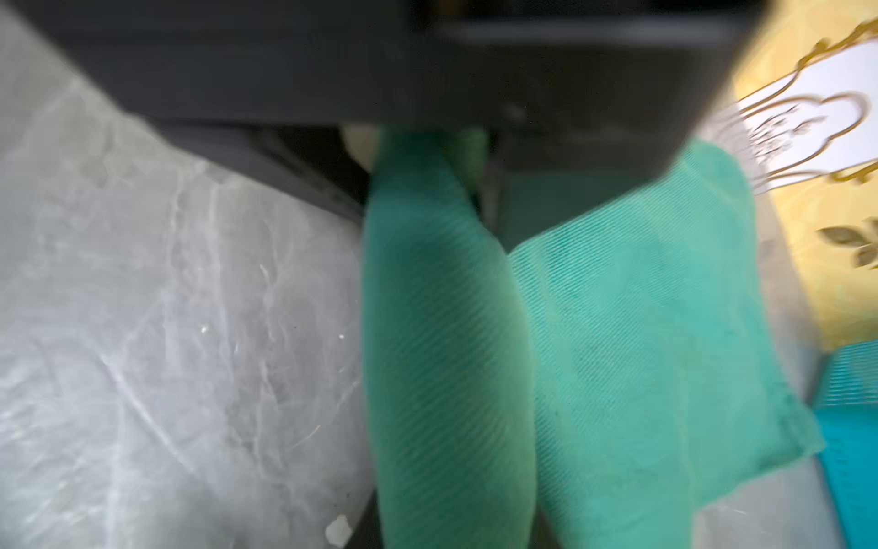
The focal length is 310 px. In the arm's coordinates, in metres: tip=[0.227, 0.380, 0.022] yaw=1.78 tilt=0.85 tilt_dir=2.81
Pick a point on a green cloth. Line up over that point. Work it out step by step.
Green cloth: at (599, 338)
Spot straight below the gripper: (422, 438)
Gap right in the picture ≈ 0.078 m
Gap up in the picture ≈ 0.035 m
Picture right, in the arm's axes = (cos(yaw), sin(yaw)) = (cos(1.78), sin(1.78)) = (-0.208, 0.978)
Picture up, in the arm's axes = (-sin(yaw), cos(yaw)) = (-0.978, -0.208)
Move = gap right · picture right + gap up · picture up = 0.078 · (-0.208, 0.978) + 0.035 · (-0.978, -0.208) = (-0.050, 0.069) m
Goal = tip + move = (0.227, 0.380) + (-0.050, 0.069) = (0.177, 0.449) m
Length of the move = √((-0.050)² + 0.069²) = 0.085 m
Lined up before moving (within 0.02 m)? 0.085 ≥ 0.02, so no
